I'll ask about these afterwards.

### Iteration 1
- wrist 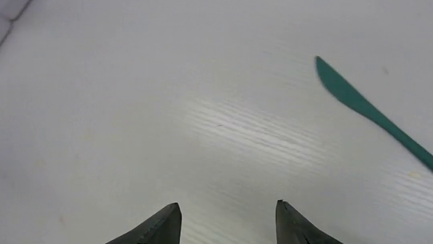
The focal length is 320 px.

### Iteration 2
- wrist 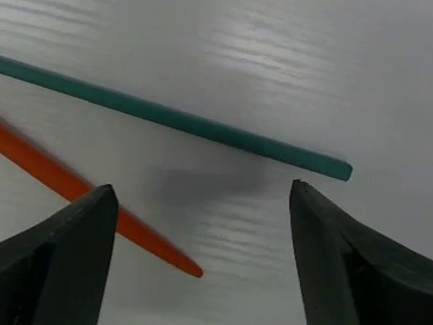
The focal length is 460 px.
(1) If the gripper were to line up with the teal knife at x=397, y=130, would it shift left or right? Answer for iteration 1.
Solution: Right.
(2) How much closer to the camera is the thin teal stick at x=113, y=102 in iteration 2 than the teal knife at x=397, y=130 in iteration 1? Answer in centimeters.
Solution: 4.7 cm.
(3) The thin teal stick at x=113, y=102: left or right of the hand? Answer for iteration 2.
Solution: Left.
